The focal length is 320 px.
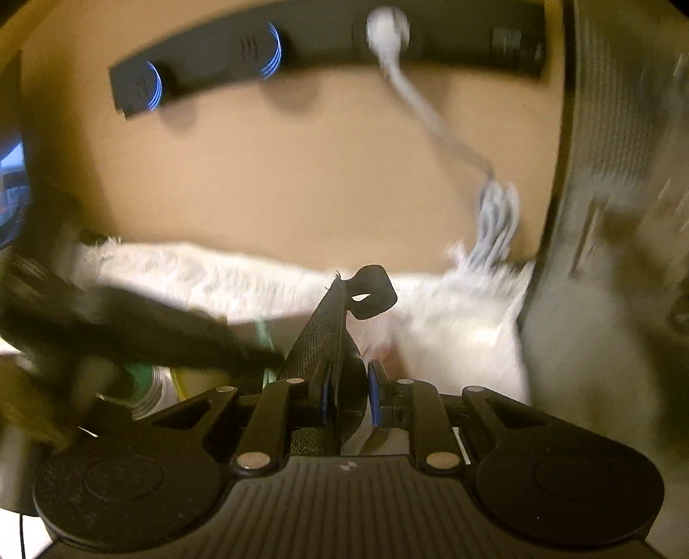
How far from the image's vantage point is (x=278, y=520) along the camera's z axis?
0.132 feet

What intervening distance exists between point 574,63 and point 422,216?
223 mm

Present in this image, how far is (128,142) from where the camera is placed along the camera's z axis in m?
0.33

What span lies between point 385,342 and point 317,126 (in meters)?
0.24

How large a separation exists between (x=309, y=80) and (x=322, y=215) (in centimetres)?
15.2

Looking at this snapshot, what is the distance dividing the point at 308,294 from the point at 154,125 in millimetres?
301

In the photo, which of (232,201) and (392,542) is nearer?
(392,542)

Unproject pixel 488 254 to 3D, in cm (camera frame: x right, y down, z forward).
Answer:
(14.1, -3.8, 30.3)

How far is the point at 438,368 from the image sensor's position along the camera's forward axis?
1.084ft

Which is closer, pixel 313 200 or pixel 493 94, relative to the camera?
pixel 493 94

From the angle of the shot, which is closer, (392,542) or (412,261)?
(392,542)

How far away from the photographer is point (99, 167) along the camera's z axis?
0.36 meters

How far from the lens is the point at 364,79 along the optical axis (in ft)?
0.83

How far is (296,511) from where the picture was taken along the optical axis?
43mm

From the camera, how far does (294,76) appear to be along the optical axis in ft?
0.86

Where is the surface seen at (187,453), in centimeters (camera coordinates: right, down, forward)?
(-3.3, 3.3, 5.4)

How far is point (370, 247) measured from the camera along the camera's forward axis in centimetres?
36.6

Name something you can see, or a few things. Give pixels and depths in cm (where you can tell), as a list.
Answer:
- dark appliance [616,129]
- white fluffy cloth [452,327]: 34.9 cm
